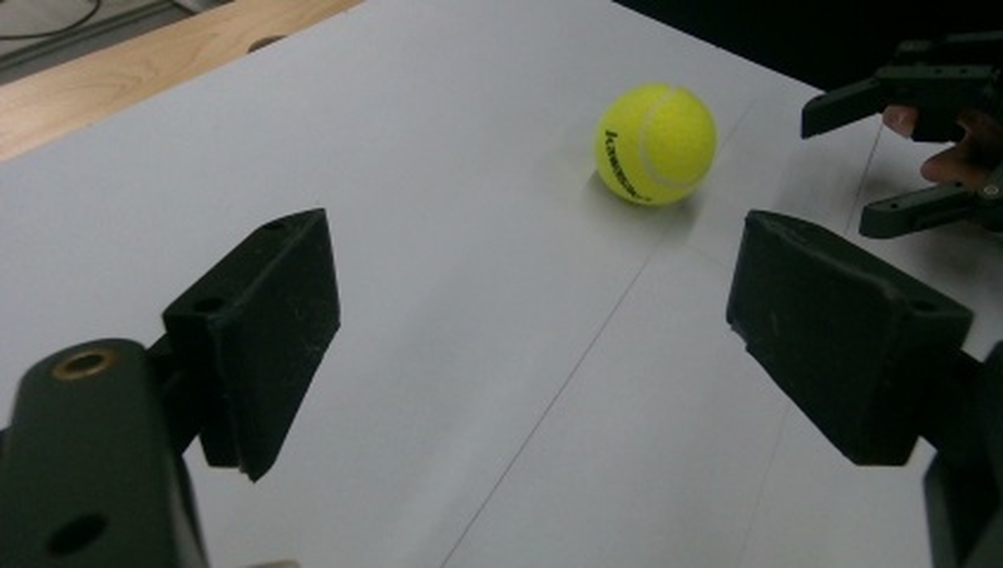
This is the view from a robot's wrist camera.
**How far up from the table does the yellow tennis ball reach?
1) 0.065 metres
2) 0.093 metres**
1

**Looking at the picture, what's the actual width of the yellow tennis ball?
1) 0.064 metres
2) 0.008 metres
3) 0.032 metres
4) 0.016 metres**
1

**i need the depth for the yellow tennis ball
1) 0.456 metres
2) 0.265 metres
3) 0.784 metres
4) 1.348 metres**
2

